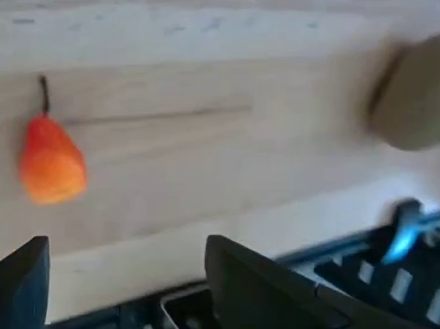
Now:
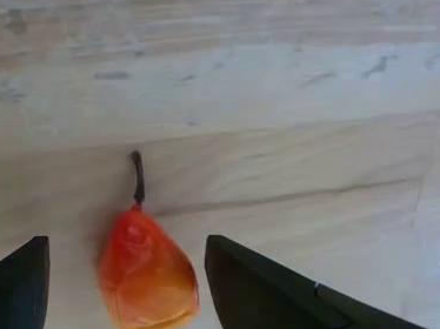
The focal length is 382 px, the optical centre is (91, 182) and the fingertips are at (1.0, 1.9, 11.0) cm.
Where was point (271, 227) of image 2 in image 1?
[145, 138]
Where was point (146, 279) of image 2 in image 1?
[52, 166]
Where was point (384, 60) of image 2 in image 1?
[217, 20]
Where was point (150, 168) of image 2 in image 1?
[53, 89]
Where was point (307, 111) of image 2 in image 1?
[165, 54]
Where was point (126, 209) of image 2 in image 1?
[37, 118]
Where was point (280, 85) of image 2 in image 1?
[143, 34]
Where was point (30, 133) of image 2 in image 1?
out of view
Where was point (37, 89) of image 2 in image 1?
out of view
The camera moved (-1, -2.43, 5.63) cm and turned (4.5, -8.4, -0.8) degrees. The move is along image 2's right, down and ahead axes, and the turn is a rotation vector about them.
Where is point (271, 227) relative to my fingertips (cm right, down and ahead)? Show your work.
Same point in image 1: (145, 138)
Lens distortion: small
With the camera's turn undone = (145, 138) rotated by (-4.5, 8.4, 0.8) degrees = (204, 168)
Parallax in x = 204 - 271 = -67 px
Pixels from centre = 204 - 91 = 113 px
Depth = (focal length * move right - pixels from centre * move ahead) / parallax = (382 * (-1) - 113 * 5.63) / (-67) = (-382 - 636.19) / (-67) = -1018.19 / (-67) = 15.2 cm
Right of the camera = (x - centre x) * depth / focal length = (271 - 91) * 15.2 / 382 = 7.2 cm
Down from the camera = (y - centre y) * depth / focal length = (227 - 182) * 15.2 / 382 = 1.8 cm
Offset = (right, down, depth) - fingertips = (7.2, 1.8, 15.2) - (1.0, 1.9, 11.0) = (6.2, -0.1, 4.2) cm
Between the fingers? no
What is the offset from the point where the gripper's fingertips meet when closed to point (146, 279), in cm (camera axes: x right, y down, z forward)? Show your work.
Same point in image 1: (52, 166)
Lens distortion: small
With the camera's turn undone = (52, 166) rotated by (-4.5, 8.4, 0.8) degrees = (108, 196)
Parallax in y = 196 - 279 = -83 px
Pixels from centre = 196 - 182 = 14 px
Depth = (focal length * move down - pixels from centre * move ahead) / parallax = (382 * (-2.43) - 14 * 5.63) / (-83) = (-928.26 - 78.82) / (-83) = -1007.08 / (-83) = 12.1 cm
Right of the camera = (x - centre x) * depth / focal length = (146 - 91) * 12.1 / 382 = 1.7 cm
Down from the camera = (y - centre y) * depth / focal length = (279 - 182) * 12.1 / 382 = 3.1 cm
Offset = (right, down, depth) - fingertips = (1.7, 3.1, 12.1) - (1.0, 1.9, 11.0) = (0.7, 1.2, 1.1) cm
Between the fingers? maybe
